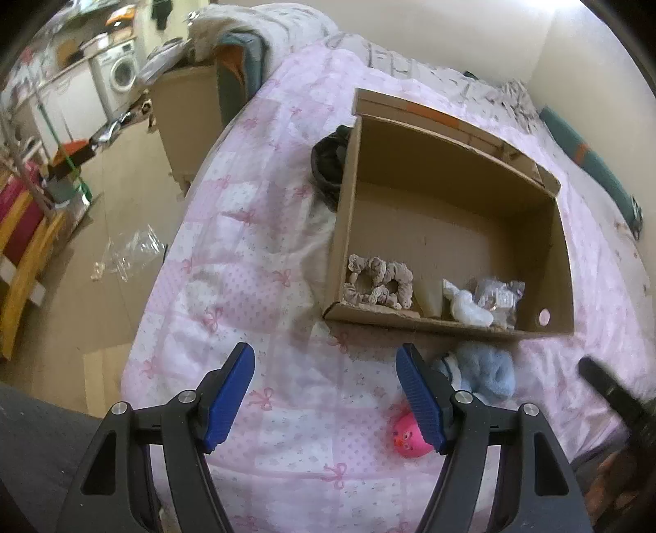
[request] Depth to the plastic wrapper near (127, 254), please. Reply in plain English.
[reply] The image puts the plastic wrapper near (127, 254) at a depth of 79.9 cm.
[request] Is the gap between the camera and the white cloth near (465, 308) smaller than 9.8 cm?
[reply] No.
[request] Would you say the pink toy near (408, 437) or the dark striped garment near (328, 164) is farther from the camera? Reply in plain English.
[reply] Of the pink toy near (408, 437) and the dark striped garment near (328, 164), the more remote from the camera is the dark striped garment.
[request] Verify: the spot at (436, 227) has smaller depth from the camera than the spot at (247, 321).
[reply] No.
[request] The spot at (261, 426) or the spot at (128, 181): which one is farther away from the camera? Reply in plain English.
[reply] Measured from the camera, the farther of the spot at (261, 426) and the spot at (128, 181) is the spot at (128, 181).
[request] Can you tell if the spot at (350, 390) is closer to the camera than the spot at (362, 191)?
[reply] Yes.
